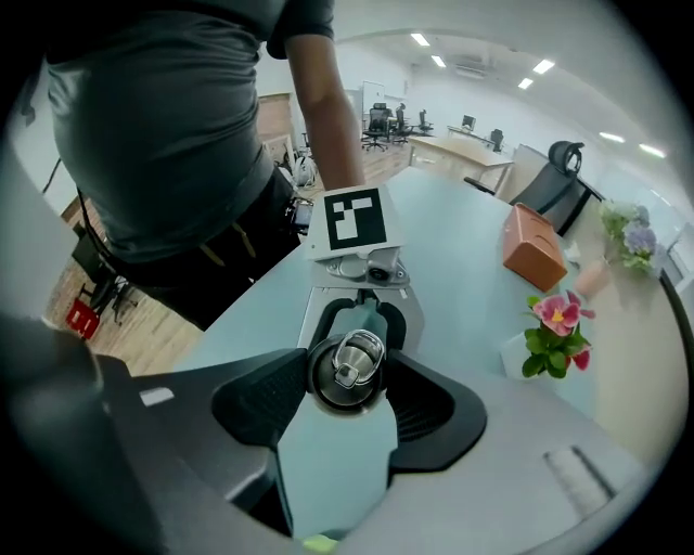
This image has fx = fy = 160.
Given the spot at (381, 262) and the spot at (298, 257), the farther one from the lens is the spot at (298, 257).
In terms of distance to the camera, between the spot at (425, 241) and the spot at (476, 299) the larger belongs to the spot at (425, 241).
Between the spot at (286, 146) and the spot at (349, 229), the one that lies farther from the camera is the spot at (286, 146).
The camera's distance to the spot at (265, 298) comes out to 28.4 cm.
